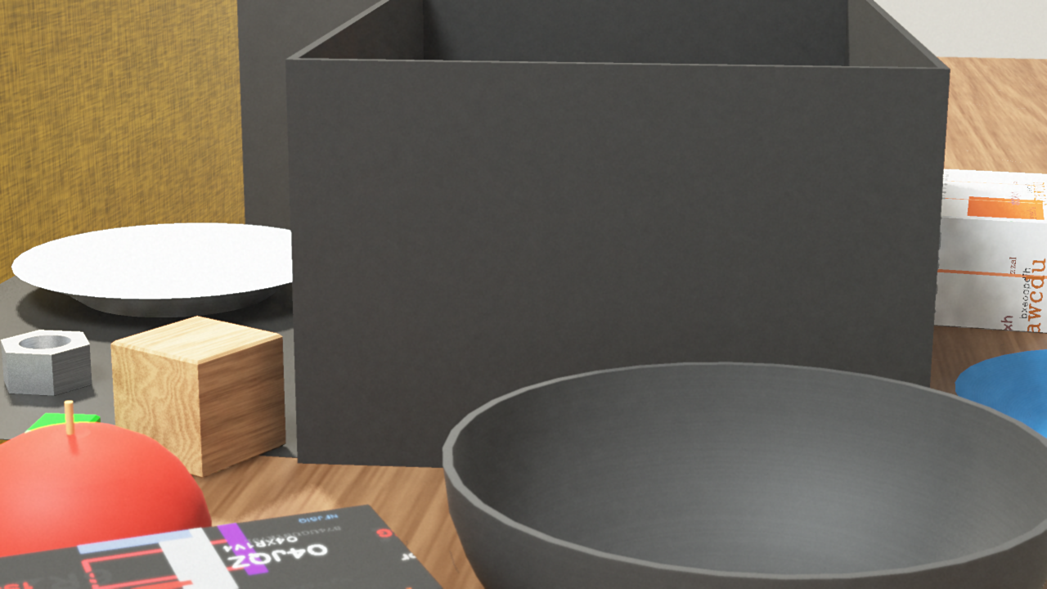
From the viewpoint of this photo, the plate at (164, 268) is 1.065 metres away.
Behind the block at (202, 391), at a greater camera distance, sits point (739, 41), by 0.341 metres.
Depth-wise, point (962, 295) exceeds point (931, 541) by 0.353 metres.
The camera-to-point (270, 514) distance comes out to 0.701 metres.
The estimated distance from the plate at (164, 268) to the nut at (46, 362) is 0.232 metres.
